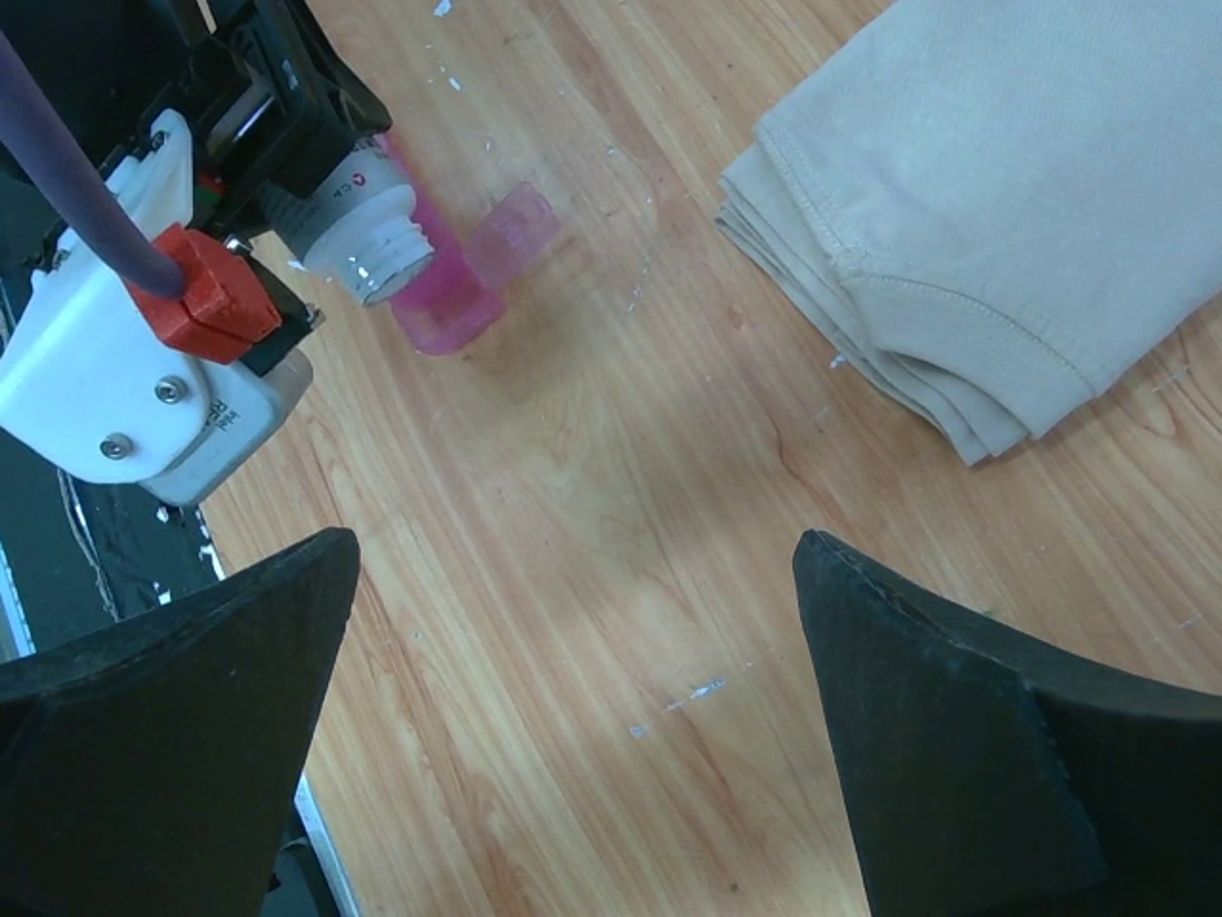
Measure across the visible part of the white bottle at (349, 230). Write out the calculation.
Actual size: about 4.8 cm
Opposite edges: (297, 257), (415, 198)
Size in the image = sqrt((415 - 297)^2 + (257 - 198)^2) = 132 px
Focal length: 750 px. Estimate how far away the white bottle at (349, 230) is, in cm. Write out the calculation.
Distance from the camera = focal length * actual size / size in the image = 750 * 4.8 / 132 = 27.3 cm
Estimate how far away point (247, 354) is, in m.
0.153
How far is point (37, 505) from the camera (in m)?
0.382
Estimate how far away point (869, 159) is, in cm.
25.8
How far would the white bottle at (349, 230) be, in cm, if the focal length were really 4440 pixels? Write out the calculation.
Distance from the camera = focal length * actual size / size in the image = 4440 * 4.8 / 132 = 161.5 cm
